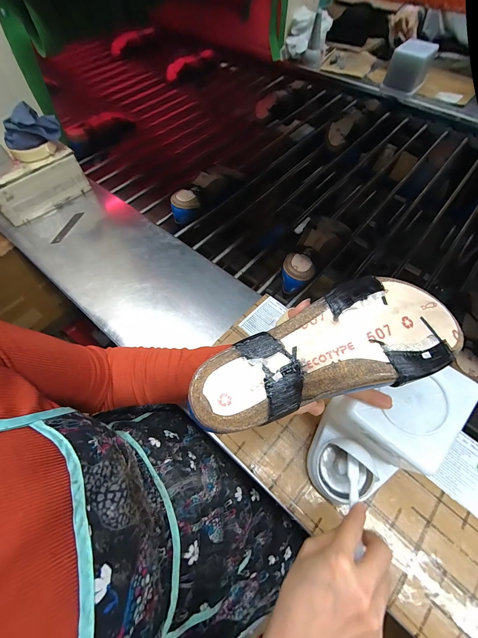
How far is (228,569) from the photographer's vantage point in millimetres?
364

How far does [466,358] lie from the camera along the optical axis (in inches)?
16.70

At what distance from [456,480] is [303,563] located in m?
0.243

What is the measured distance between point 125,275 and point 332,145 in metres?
0.741

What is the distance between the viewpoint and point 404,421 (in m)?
0.269

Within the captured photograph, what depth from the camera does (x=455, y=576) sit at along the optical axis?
0.300 m

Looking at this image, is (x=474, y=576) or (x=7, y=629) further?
(x=474, y=576)

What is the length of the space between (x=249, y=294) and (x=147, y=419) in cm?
28.0

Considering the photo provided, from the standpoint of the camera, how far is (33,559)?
5.65 inches

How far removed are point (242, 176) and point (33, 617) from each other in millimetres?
819

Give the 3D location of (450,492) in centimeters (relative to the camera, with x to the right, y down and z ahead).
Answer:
(26.7, 21.9, 33.9)

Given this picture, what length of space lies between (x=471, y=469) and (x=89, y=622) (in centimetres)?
43.6

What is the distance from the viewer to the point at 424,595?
0.293 m

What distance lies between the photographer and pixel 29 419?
193 mm

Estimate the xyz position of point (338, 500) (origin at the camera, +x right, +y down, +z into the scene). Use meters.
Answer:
(0.114, 0.209, 0.308)

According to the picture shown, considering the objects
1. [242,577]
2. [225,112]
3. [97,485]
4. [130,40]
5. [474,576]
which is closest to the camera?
[97,485]

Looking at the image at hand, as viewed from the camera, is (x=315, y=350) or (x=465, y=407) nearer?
(x=315, y=350)

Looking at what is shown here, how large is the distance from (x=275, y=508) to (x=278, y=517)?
0.014m

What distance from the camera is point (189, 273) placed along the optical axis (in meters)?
0.531

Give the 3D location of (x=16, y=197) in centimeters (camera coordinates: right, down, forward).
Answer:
(-47.0, -25.6, 56.7)

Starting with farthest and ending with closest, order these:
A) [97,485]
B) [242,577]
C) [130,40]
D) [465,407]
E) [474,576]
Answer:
[130,40] → [242,577] → [474,576] → [465,407] → [97,485]

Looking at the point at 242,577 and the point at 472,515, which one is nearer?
the point at 472,515

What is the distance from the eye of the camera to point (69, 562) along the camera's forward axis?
0.520 ft
